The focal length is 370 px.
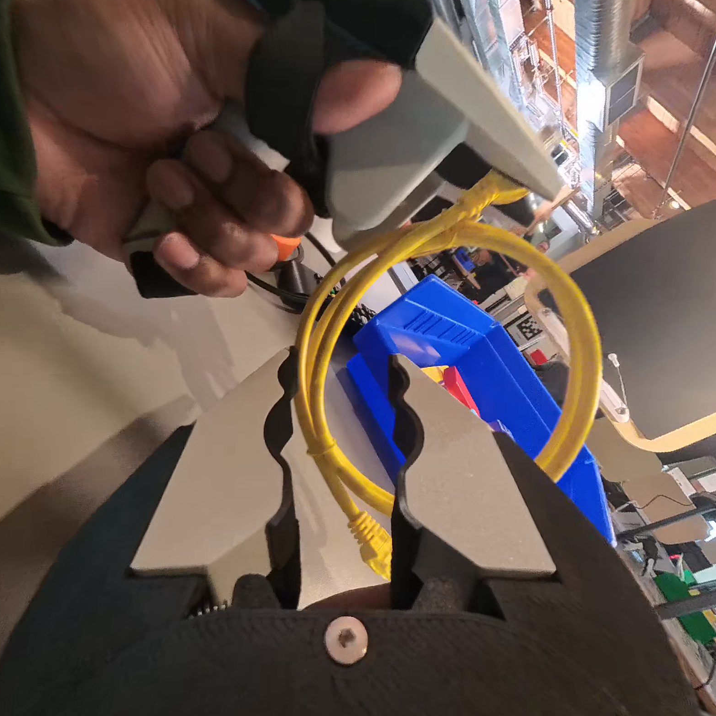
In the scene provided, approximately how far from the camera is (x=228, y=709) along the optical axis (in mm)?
40

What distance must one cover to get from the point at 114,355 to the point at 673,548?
258.9 cm

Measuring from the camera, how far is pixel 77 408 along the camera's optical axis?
133mm

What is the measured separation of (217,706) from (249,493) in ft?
0.12

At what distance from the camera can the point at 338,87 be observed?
11.3 centimetres

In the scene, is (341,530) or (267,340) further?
(267,340)

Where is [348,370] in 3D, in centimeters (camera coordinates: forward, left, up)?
(31.3, 0.8, -1.2)

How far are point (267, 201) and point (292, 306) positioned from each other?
0.17m

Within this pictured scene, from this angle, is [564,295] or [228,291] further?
[228,291]

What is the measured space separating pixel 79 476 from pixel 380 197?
14.0cm

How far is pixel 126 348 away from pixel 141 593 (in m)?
0.14

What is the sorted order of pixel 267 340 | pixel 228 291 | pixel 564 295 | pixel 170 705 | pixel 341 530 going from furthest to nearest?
pixel 267 340 > pixel 341 530 > pixel 228 291 > pixel 564 295 > pixel 170 705

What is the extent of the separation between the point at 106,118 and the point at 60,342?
0.272 feet

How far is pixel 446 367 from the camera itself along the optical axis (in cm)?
48.5

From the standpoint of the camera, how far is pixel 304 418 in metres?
0.15

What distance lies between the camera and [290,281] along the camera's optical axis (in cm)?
30.9

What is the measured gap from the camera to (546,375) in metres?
2.23

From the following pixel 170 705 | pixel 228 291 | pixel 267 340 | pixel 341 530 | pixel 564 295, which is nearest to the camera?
pixel 170 705

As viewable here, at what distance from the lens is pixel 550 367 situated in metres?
2.24

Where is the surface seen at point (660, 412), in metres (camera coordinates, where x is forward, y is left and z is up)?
(0.542, -0.437, -0.082)

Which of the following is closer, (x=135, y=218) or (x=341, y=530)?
(x=135, y=218)

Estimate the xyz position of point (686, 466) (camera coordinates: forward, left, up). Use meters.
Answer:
(3.597, -3.192, -1.074)

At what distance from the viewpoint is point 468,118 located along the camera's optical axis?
0.12 meters
